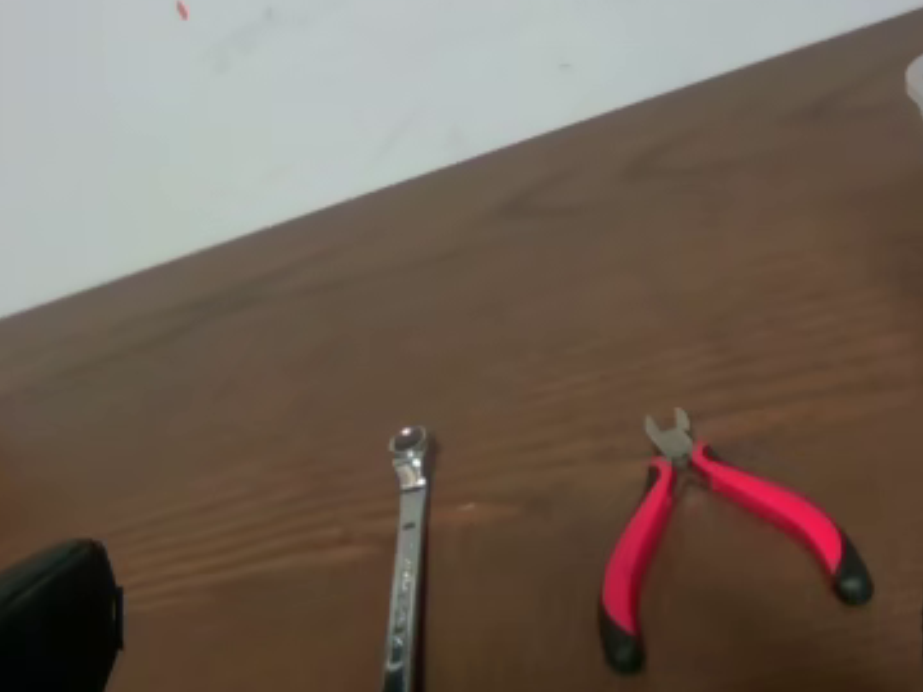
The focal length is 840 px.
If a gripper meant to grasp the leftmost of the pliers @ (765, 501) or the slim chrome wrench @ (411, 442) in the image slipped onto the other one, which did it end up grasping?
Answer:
the pliers
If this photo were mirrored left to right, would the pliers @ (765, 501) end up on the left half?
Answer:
yes
